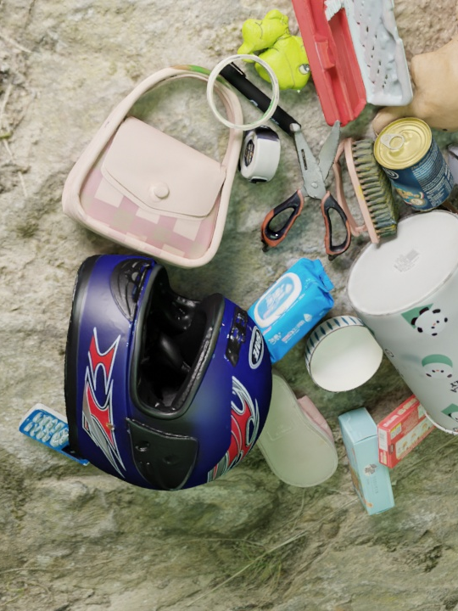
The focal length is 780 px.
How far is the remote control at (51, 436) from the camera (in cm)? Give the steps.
Edges: (19, 425), (88, 463)
True size across the view: about 11.3 cm
Apparent size = sqrt((88 - 19)^2 + (463 - 425)^2) = 79 px
Distance from the camera = focal length * true size / apparent size = 780 * 11.3 / 79 = 111.6 cm
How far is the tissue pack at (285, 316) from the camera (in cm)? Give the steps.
Edges: (317, 259), (273, 362)
True size across the view: about 15.5 cm
Apparent size = sqrt((317 - 273)^2 + (362 - 259)^2) = 112 px
Distance from the camera = focal length * true size / apparent size = 780 * 15.5 / 112 = 107.9 cm
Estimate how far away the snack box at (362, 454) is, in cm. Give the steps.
Edges: (353, 409), (380, 512)
True size across the view: about 17.5 cm
Apparent size = sqrt((380 - 353)^2 + (512 - 409)^2) = 106 px
Distance from the camera = focal length * true size / apparent size = 780 * 17.5 / 106 = 128.8 cm
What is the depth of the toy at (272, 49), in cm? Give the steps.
Edges: (243, 23), (309, 78)
True size across the view: about 10.3 cm
Apparent size = sqrt((309 - 243)^2 + (78 - 23)^2) = 86 px
Distance from the camera = focal length * true size / apparent size = 780 * 10.3 / 86 = 93.4 cm
